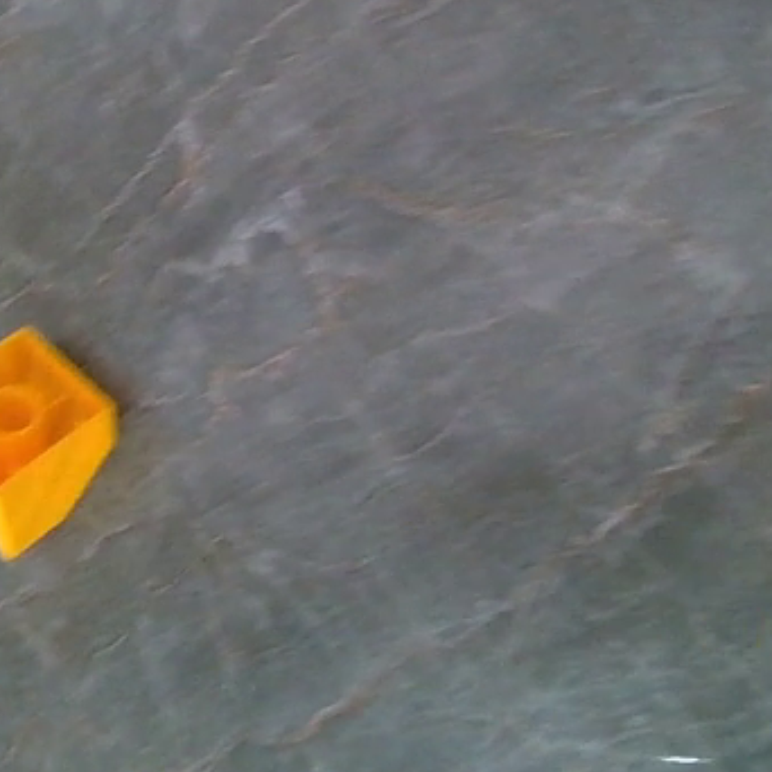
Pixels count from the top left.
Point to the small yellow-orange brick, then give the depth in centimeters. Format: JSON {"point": [14, 434], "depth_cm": 18.5}
